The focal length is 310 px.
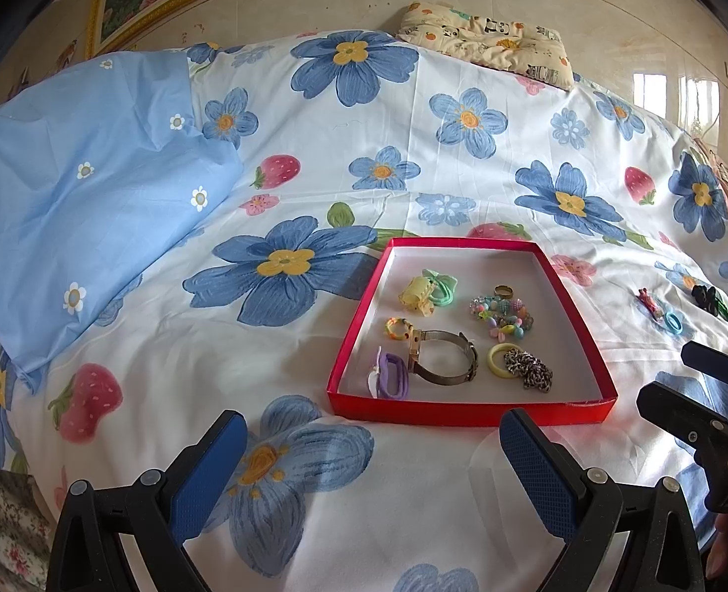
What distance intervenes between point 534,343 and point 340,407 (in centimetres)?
18.5

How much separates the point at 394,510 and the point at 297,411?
10.1 cm

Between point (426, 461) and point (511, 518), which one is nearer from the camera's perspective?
point (511, 518)

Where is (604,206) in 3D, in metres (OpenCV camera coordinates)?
(0.564, -0.229, 0.542)

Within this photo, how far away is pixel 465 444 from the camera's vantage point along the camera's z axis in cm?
16.1

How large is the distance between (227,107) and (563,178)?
826mm

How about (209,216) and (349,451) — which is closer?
(349,451)

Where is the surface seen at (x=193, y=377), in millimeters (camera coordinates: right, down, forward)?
(-159, 71, 245)

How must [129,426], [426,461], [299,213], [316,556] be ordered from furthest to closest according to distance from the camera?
[299,213] → [129,426] → [426,461] → [316,556]

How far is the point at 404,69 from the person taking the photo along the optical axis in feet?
1.728

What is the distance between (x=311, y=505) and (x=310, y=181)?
615mm

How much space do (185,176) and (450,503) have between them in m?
0.652

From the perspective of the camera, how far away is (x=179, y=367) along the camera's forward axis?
256mm

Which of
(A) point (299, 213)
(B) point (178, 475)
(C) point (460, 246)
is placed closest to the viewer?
(B) point (178, 475)

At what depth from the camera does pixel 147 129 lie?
52.7 cm

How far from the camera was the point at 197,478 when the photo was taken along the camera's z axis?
0.064 metres

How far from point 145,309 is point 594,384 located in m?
0.503

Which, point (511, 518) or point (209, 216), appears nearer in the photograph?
point (511, 518)

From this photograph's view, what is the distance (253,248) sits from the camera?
0.461 meters

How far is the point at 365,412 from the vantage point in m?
0.200

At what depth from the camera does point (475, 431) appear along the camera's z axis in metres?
0.174

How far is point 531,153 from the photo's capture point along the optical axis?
0.576m

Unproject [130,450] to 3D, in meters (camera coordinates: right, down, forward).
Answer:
(-0.205, 0.125, 0.181)
